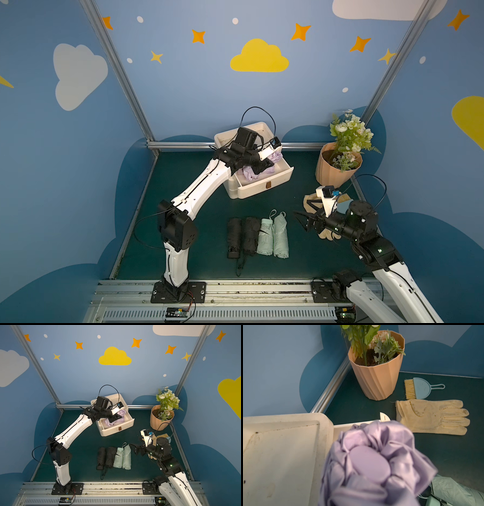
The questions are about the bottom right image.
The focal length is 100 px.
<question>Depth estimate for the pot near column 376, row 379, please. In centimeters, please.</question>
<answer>35.9 cm.</answer>
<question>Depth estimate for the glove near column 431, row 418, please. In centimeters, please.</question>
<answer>39.3 cm.</answer>
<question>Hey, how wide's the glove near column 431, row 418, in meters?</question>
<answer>0.128 m.</answer>
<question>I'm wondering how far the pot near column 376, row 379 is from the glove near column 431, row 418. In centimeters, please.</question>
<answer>24.7 cm.</answer>
